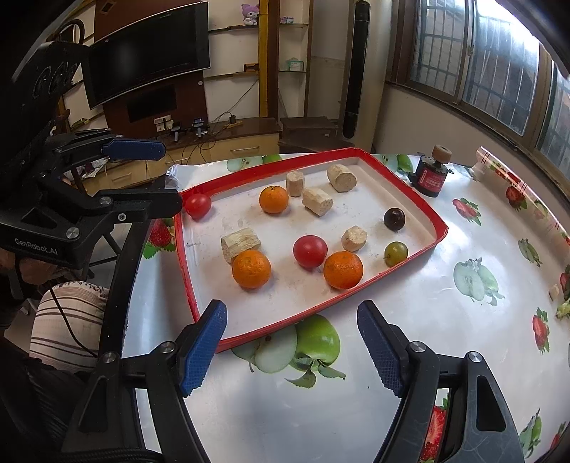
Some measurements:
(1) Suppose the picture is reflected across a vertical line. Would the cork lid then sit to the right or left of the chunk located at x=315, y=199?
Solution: left
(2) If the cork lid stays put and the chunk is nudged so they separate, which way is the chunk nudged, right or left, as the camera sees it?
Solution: left
